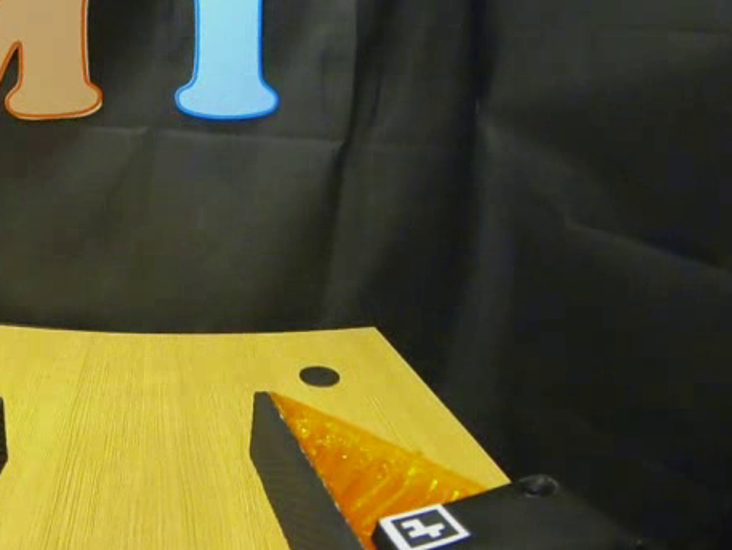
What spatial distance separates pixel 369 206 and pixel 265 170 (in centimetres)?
20.3

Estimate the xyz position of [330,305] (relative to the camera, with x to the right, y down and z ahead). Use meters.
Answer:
(-0.061, 0.059, 0.948)

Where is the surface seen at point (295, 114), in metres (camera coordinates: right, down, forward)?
(-0.099, -0.281, 0.790)

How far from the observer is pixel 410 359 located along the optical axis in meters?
1.077

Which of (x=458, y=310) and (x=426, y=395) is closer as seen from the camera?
(x=426, y=395)

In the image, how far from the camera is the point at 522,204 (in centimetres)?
95.7

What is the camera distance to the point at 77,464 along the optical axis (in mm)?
432

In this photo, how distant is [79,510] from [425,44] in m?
0.929

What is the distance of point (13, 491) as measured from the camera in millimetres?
363

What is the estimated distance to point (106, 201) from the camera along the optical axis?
696 millimetres

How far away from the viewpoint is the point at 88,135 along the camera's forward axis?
2.140 ft

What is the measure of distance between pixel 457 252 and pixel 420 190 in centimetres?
17.5

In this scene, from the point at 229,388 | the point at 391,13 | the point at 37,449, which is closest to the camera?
the point at 37,449

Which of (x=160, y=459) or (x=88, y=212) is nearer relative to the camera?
(x=160, y=459)

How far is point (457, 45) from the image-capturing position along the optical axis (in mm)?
915

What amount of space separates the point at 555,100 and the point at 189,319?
0.785m

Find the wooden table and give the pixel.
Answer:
[98, 488]

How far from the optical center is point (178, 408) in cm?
57.7
